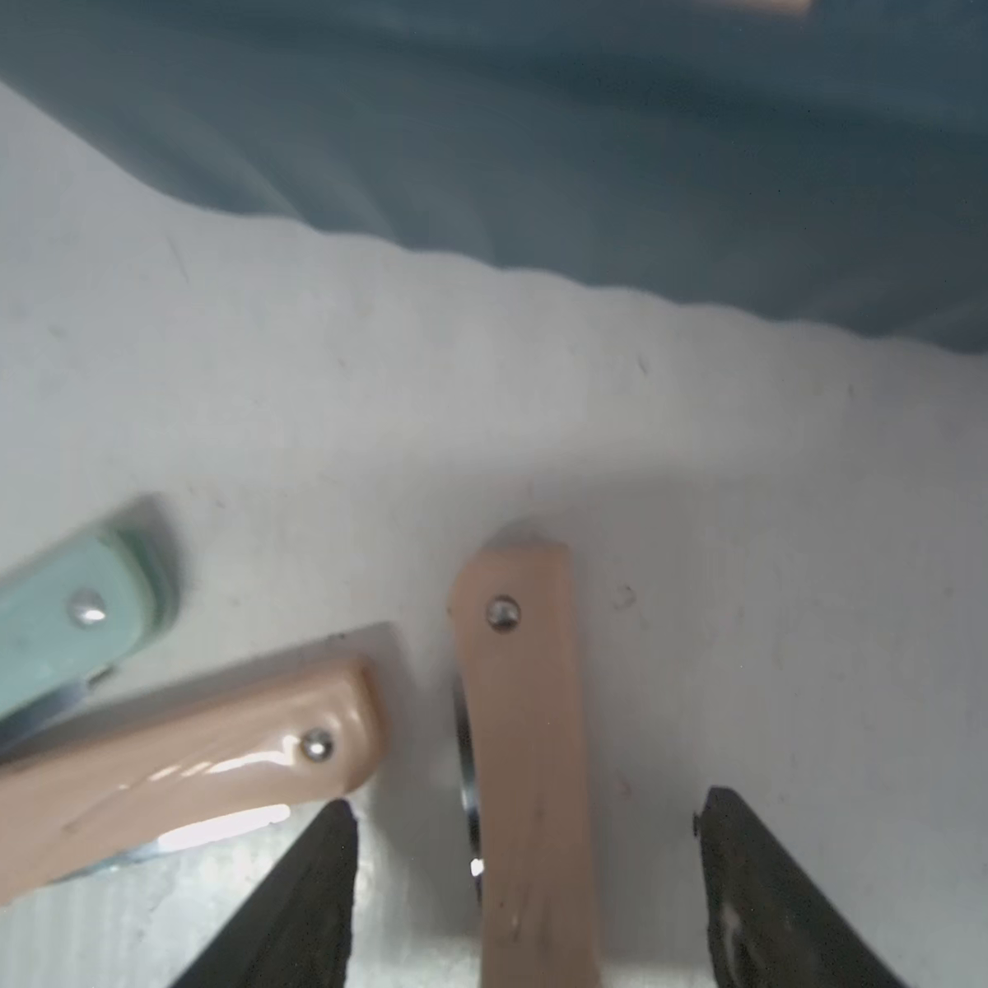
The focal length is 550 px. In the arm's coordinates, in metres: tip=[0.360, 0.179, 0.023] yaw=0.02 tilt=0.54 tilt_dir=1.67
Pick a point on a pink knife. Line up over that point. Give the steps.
Pink knife: at (519, 684)
Where the gripper would land: (505, 828)
Gap right in the picture: about 0.002 m
Gap up in the picture: about 0.023 m
Picture right, in the arm's axes = (cos(yaw), sin(yaw)) = (cos(0.02), sin(0.02)) = (1.000, 0.020)
Picture up, in the arm's axes = (-sin(yaw), cos(yaw)) = (-0.020, 1.000)
Move = gap right * picture right + gap up * picture up = 0.002 * (1.000, 0.020) + 0.023 * (-0.020, 1.000) = (0.002, 0.023) m
New position = tip + move = (0.360, 0.179) + (0.002, 0.023) = (0.362, 0.202) m
Length of the move = sqrt(0.002^2 + 0.023^2) = 0.023 m
Lined up already (within 0.02 m)? 0.023 >= 0.02, so no
